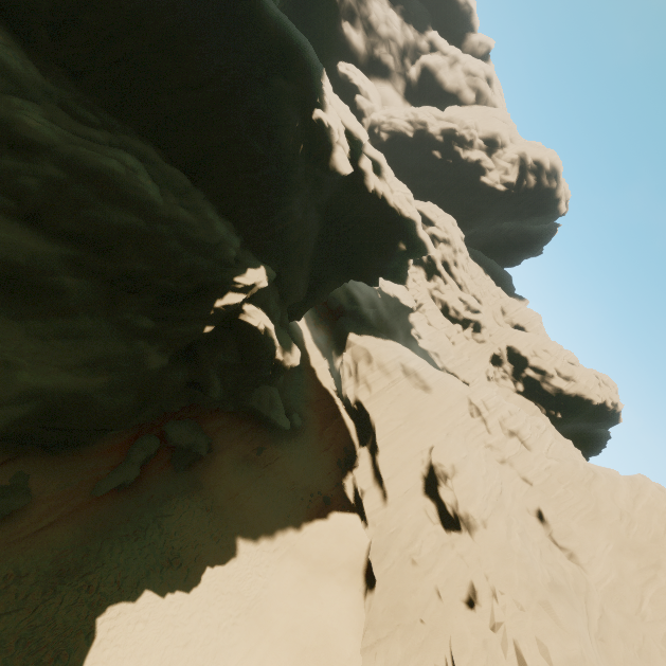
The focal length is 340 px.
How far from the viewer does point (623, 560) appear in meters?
24.8

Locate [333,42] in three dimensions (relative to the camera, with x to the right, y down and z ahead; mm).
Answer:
(21, -58721, 68934)

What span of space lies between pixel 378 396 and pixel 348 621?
19133mm

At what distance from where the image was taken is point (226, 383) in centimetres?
1847

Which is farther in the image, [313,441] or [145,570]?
[313,441]

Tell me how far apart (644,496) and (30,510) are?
4351cm

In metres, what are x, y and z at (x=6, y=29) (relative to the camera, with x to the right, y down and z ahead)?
(-12.72, -11.85, 13.30)

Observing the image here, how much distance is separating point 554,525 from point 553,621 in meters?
9.13

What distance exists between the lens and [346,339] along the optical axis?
139 ft

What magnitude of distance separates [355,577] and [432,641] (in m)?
5.68

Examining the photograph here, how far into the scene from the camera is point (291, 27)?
18.0 metres

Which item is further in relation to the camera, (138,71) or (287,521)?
(287,521)

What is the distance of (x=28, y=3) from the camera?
13.4m

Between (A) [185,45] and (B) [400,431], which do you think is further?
(B) [400,431]

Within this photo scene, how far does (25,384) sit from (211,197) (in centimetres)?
1294

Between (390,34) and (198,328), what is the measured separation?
8975cm

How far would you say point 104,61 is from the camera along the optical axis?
15106 mm

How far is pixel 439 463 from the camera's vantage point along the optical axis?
28.8 metres

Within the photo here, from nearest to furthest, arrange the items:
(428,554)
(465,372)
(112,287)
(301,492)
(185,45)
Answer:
1. (112,287)
2. (185,45)
3. (428,554)
4. (301,492)
5. (465,372)

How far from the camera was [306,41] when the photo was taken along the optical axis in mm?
18916

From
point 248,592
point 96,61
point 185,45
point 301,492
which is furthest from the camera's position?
point 301,492

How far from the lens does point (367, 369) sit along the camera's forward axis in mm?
38378

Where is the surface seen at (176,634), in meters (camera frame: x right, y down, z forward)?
(-7.38, 14.24, 15.92)
